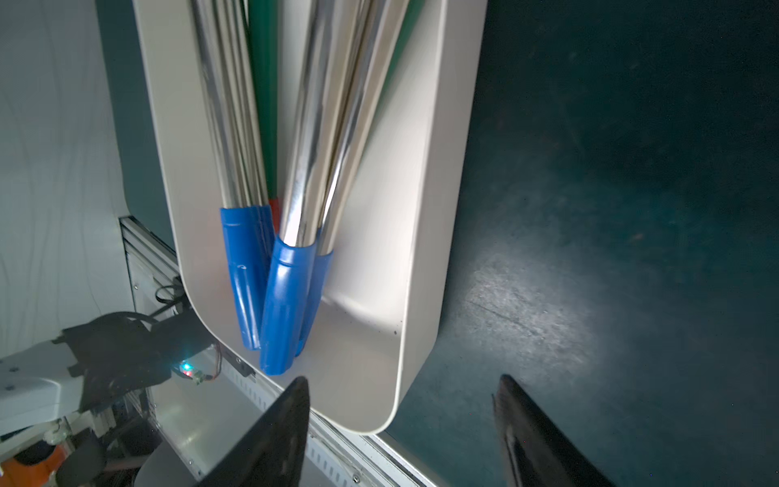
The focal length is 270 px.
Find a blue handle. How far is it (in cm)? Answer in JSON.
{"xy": [293, 259], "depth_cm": 18.4}
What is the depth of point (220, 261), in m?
0.28
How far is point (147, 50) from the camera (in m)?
0.20
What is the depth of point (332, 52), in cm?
13.9
